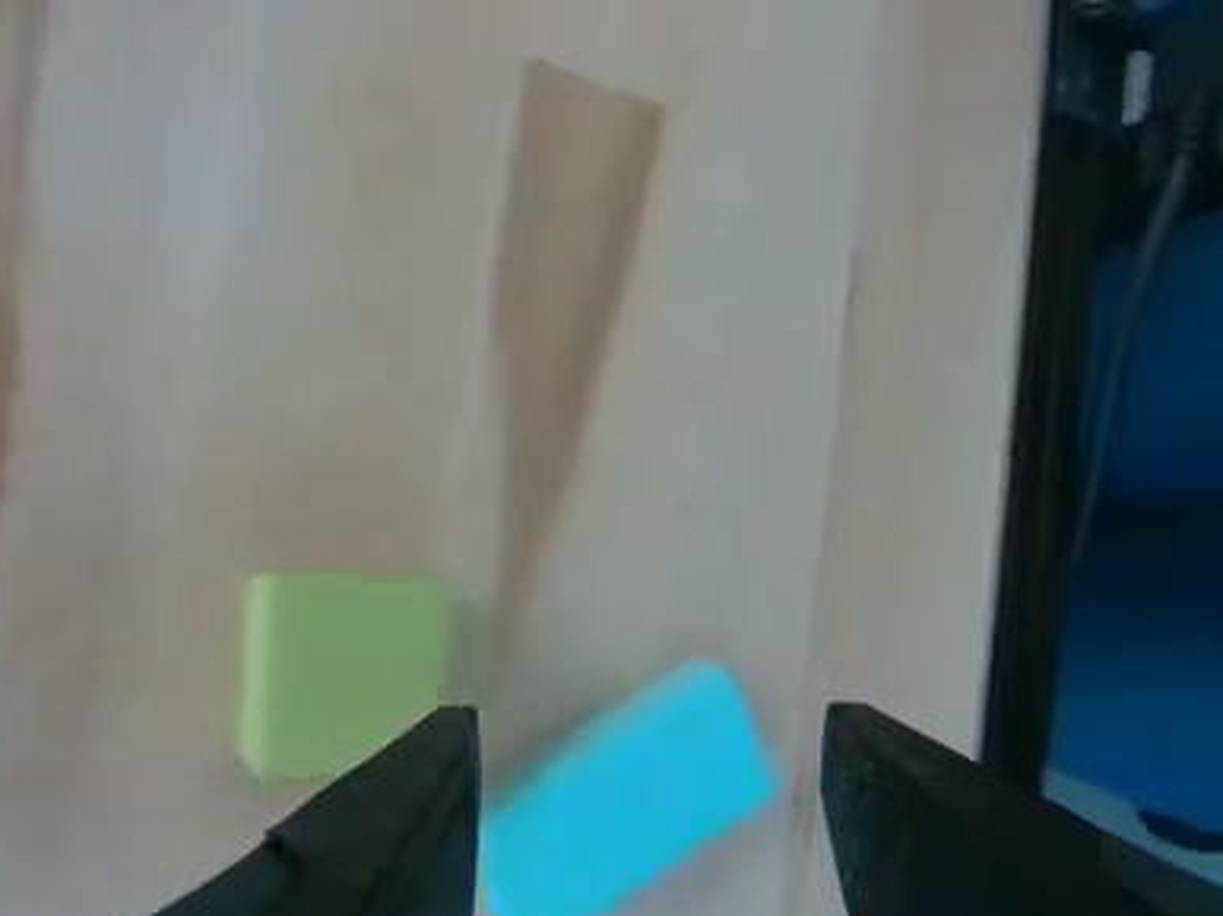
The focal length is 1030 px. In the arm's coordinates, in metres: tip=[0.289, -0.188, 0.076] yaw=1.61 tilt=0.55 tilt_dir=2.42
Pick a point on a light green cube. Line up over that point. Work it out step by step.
Light green cube: pixel (337, 673)
Where the gripper would land: (439, 702)
Offset right in the image ≈ -0.019 m
Offset up in the image ≈ 0.006 m
Image right, in the arm's axes = (cos(yaw), sin(yaw)) = (cos(1.61), sin(1.61)) = (-0.039, 0.999)
Image up, in the arm's axes = (-sin(yaw), cos(yaw)) = (-0.999, -0.039)
Move = offset right * image right + offset up * image up = -0.019 * (-0.039, 0.999) + 0.006 * (-0.999, -0.039) = (-0.005, -0.019) m
Goal = tip + move = (0.289, -0.188) + (-0.005, -0.019) = (0.284, -0.207) m
Distance to move = sqrt((-0.005)^2 + (-0.019)^2) = 0.01965 m
Already lined up (within 0.02 m)? 0.01965 < 0.02, so yes
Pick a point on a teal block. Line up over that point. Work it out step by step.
Teal block: pixel (628, 806)
Where the gripper would land: (439, 702)
Offset right in the image ≈ 0.033 m
Offset up in the image ≈ -0.019 m
Image right, in the arm's axes = (cos(yaw), sin(yaw)) = (cos(1.61), sin(1.61)) = (-0.039, 0.999)
Image up, in the arm's axes = (-sin(yaw), cos(yaw)) = (-0.999, -0.039)
Move = offset right * image right + offset up * image up = 0.033 * (-0.039, 0.999) + (-0.019) * (-0.999, -0.039) = (0.018, 0.034) m
Goal = tip + move = (0.289, -0.188) + (0.018, 0.034) = (0.307, -0.154) m
Distance to move = sqrt(0.018^2 + 0.034^2) = 0.038 m
Already lined up (within 0.02 m)? 0.038 >= 0.02, so no
